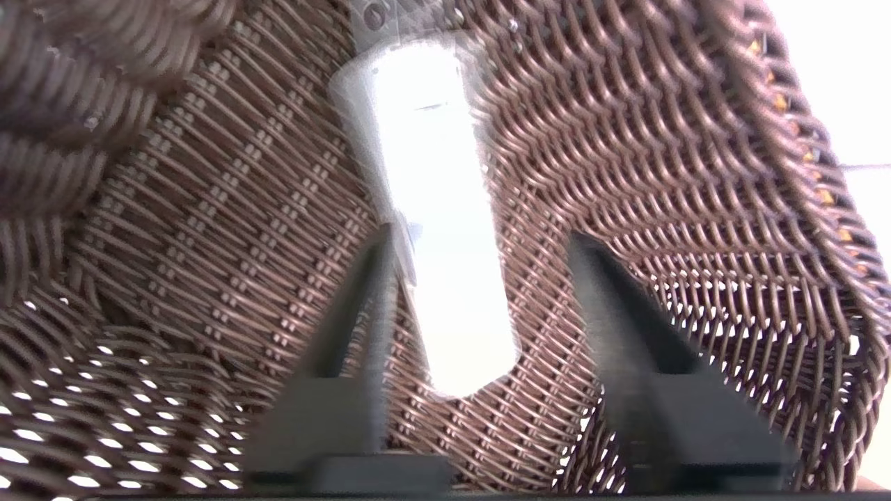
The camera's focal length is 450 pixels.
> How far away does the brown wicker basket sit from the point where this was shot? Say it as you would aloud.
Fourteen centimetres.
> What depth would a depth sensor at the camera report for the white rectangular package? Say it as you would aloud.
Fifteen centimetres.
